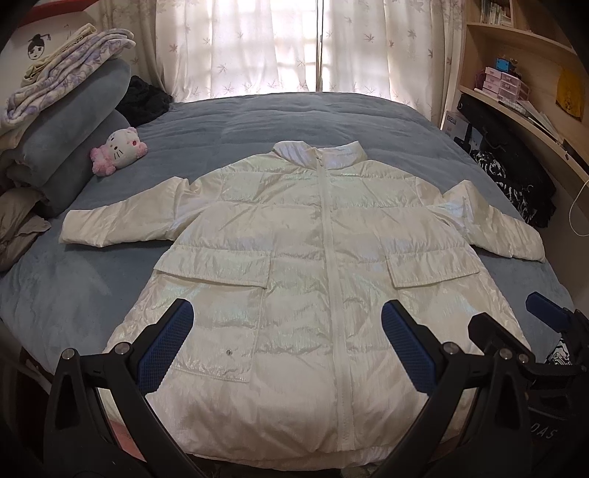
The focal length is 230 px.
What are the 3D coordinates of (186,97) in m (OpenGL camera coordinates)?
(-0.809, 1.072, -1.377)

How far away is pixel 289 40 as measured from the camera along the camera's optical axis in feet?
3.799

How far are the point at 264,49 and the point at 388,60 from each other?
89.2cm

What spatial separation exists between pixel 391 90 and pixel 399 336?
1.823 meters

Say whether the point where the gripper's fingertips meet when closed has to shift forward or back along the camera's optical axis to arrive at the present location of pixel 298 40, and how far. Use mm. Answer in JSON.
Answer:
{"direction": "forward", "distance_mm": 1023}

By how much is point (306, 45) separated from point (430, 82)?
0.957m

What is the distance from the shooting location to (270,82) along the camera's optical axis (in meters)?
1.367

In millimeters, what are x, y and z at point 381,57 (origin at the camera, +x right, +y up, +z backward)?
(652, 1293, -1173)

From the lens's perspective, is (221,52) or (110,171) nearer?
(110,171)

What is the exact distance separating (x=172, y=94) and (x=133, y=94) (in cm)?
34.5

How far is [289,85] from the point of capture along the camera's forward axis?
1.389m

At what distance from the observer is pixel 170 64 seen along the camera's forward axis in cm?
117.0

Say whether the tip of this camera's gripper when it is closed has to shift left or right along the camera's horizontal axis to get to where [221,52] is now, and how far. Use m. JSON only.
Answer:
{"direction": "left", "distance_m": 0.506}

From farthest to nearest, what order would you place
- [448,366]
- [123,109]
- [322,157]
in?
1. [123,109]
2. [322,157]
3. [448,366]

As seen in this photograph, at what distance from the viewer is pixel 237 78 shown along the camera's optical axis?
52.49 inches

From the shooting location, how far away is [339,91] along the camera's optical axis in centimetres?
140.0

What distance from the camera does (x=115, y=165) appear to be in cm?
68.7

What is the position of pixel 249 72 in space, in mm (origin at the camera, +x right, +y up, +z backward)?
(-305, 1179, -1314)

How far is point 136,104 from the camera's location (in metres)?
1.097

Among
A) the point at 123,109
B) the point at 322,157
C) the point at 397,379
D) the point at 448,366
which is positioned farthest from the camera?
the point at 123,109

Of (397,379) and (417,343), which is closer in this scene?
(417,343)

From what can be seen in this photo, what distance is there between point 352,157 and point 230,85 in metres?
1.329

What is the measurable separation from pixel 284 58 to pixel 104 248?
62.57 inches

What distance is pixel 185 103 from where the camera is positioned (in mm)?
1368

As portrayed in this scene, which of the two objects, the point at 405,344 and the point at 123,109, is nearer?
the point at 405,344

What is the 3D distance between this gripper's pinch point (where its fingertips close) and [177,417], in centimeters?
22.4

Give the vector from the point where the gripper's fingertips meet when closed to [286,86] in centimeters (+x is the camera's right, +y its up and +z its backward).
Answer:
(-4.0, 111.7, -126.4)
